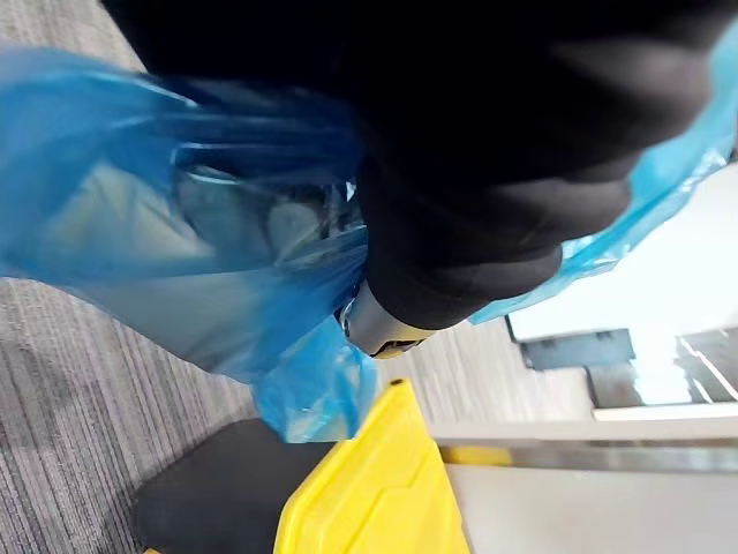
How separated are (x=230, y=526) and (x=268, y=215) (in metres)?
0.392

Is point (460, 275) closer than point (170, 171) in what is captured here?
Yes

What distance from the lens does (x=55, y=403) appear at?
0.485 metres

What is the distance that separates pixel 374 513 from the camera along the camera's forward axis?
0.360m

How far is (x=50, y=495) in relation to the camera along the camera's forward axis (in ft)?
1.515

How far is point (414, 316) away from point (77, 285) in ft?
0.481

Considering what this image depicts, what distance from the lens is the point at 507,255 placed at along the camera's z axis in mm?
69

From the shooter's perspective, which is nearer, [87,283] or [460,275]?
[460,275]

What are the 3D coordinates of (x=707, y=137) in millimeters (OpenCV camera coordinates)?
(131, -59, 135)

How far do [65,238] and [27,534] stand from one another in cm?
56.0

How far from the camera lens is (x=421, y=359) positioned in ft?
4.247

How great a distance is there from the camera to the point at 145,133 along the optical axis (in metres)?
0.118

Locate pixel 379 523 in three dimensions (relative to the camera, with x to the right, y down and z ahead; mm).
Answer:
(4, 244, 362)

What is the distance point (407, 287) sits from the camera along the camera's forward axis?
3.36 inches

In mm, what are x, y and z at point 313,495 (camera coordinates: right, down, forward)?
(-60, 198, 333)

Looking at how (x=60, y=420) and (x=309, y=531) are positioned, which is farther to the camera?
(x=60, y=420)

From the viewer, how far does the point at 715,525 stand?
0.406 m

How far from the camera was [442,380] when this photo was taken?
4.517ft

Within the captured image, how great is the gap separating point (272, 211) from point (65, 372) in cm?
57.7

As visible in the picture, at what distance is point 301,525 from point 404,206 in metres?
0.334

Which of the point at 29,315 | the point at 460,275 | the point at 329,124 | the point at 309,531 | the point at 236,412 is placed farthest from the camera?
the point at 236,412

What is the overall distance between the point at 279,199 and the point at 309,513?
1.017ft

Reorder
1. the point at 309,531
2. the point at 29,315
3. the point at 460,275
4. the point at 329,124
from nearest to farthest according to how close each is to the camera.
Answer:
the point at 460,275 < the point at 329,124 < the point at 309,531 < the point at 29,315
